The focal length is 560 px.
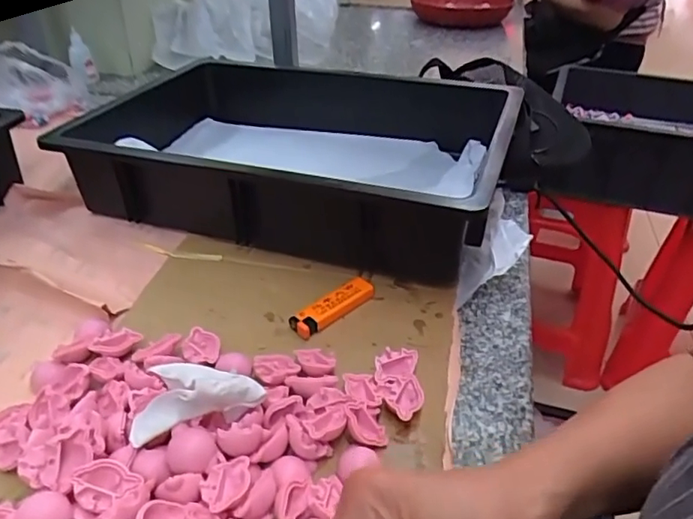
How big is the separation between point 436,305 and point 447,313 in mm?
13

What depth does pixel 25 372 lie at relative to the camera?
0.43 m

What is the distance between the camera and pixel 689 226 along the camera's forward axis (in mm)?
1277

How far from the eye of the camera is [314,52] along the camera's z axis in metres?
1.05

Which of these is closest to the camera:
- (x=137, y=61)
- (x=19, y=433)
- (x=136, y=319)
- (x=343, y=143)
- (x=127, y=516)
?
(x=127, y=516)

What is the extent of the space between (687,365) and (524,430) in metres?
0.11

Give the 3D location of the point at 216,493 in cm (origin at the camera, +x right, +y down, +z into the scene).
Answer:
(-7.6, 13.7, 32.5)

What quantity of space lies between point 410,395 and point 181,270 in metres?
0.25

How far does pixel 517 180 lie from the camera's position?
2.269ft

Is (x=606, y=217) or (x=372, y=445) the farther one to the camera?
(x=606, y=217)

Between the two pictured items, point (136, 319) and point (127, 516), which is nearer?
point (127, 516)

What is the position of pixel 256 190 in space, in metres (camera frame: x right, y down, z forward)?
(-0.081, -0.062, 0.499)

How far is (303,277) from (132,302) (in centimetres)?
15.5

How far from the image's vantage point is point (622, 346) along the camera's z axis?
1.56m

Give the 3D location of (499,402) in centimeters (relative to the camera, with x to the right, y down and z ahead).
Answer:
(11.5, 10.7, 41.7)

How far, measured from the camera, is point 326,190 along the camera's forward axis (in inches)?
18.62

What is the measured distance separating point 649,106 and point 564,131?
27.45 inches

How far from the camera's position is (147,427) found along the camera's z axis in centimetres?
33.5

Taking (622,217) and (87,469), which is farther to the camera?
(622,217)

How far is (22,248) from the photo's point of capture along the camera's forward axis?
536 mm

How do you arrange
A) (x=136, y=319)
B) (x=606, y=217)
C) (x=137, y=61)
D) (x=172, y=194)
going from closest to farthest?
(x=136, y=319)
(x=172, y=194)
(x=137, y=61)
(x=606, y=217)

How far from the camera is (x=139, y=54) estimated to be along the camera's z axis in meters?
0.97

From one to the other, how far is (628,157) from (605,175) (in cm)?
5.4
